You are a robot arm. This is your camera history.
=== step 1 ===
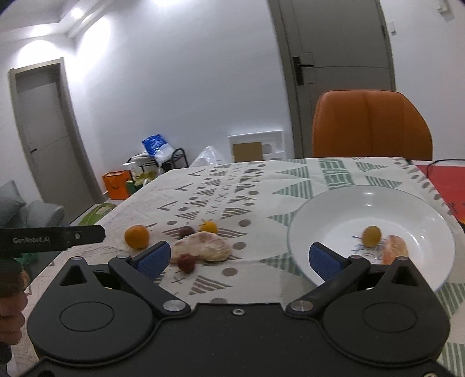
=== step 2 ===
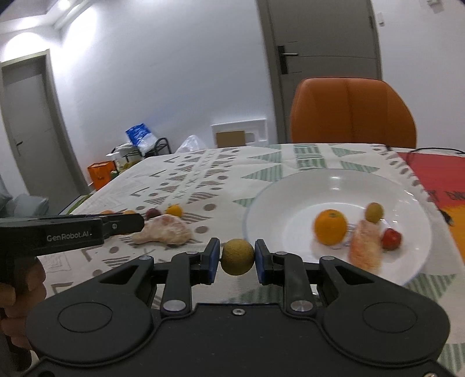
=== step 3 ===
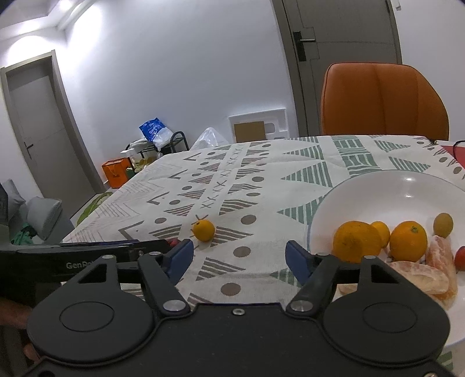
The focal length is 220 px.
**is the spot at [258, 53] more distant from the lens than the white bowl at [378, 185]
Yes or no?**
Yes.

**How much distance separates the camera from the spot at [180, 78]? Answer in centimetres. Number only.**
164.5

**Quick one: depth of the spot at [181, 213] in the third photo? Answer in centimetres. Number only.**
30.7

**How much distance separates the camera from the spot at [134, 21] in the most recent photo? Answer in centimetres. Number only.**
137.6

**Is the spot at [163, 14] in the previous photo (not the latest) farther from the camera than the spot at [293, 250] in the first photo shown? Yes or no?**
Yes.

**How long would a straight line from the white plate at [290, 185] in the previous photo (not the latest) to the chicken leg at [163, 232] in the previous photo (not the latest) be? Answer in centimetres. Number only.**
18.3

